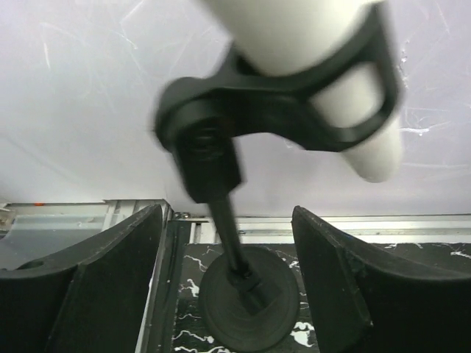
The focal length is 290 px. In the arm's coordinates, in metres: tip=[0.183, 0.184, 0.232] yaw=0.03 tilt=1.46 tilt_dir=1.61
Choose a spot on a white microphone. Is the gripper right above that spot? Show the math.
White microphone: at (285, 37)
Spot straight below the gripper: (226, 214)
Gap right in the image ≈ 0.025 m
Gap up in the image ≈ -0.009 m, after correcting for the viewing angle (in raw pixels, the point is above the landing spot)
Image right, in the arm's axes = (cos(yaw), sin(yaw)) = (cos(0.03), sin(0.03)) = (1.000, 0.030)
Image up, in the arm's axes = (-sin(yaw), cos(yaw)) = (-0.030, 1.000)
Move = gap right × image right + gap up × image up = 0.025 × (1.000, 0.030) + (-0.009) × (-0.030, 1.000) = (0.025, -0.008) m
New position = tip + move = (0.183, 0.184) + (0.025, -0.008) = (0.208, 0.176) m
Length of the move = √(0.025² + (-0.008)²) = 0.026 m
Lined up (within 0.02 m)? 0.026 ≥ 0.02, so no
